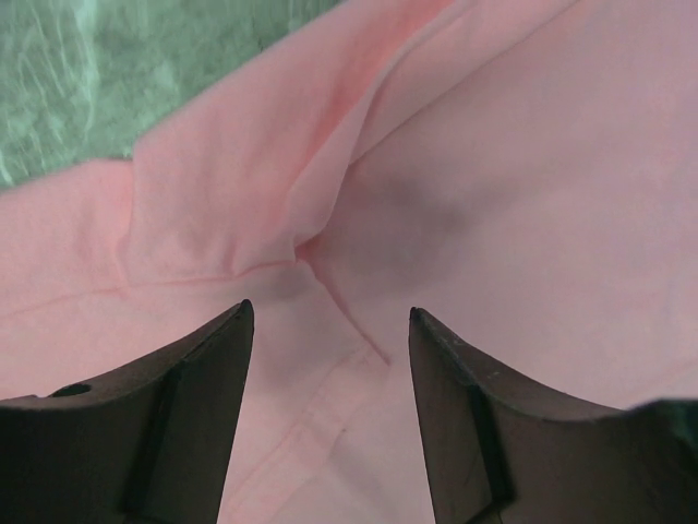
The pink cloth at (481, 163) — how far ahead of the fingertips along the approach axis? Tell me briefly. Answer: 0.076 m in the pointing direction.
How far to the left or right of where the gripper is pointing is the pink cloth? Tell me briefly. Answer: Roughly 0.065 m to the right for the pink cloth.
